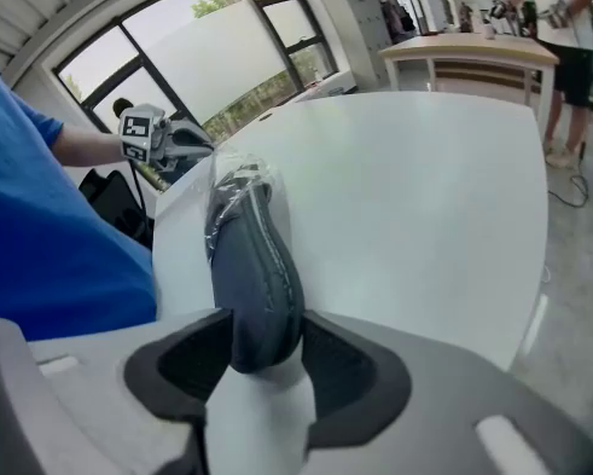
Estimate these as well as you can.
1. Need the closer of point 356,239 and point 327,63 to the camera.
Point 356,239.
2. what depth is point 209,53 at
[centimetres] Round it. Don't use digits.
One hundred forty centimetres.
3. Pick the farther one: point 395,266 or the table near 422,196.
The table near 422,196.
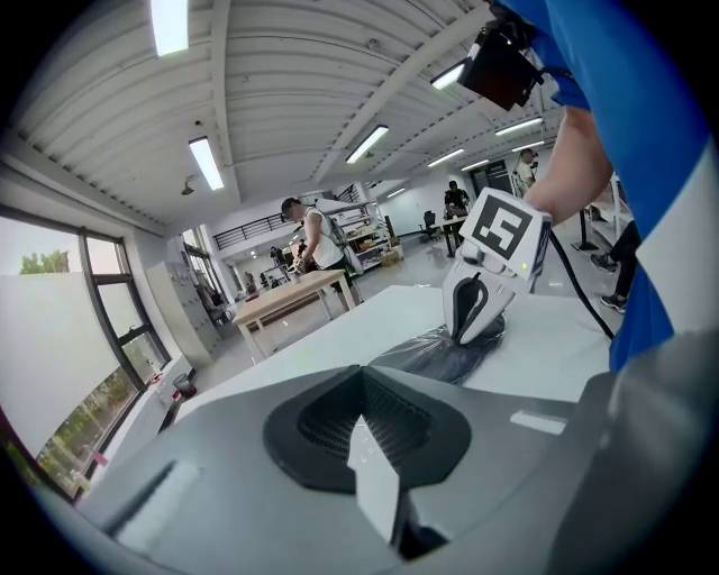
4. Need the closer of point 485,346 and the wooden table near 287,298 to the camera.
Point 485,346.
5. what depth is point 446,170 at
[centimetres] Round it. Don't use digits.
Four hundred ninety-two centimetres.
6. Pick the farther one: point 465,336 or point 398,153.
Point 398,153.
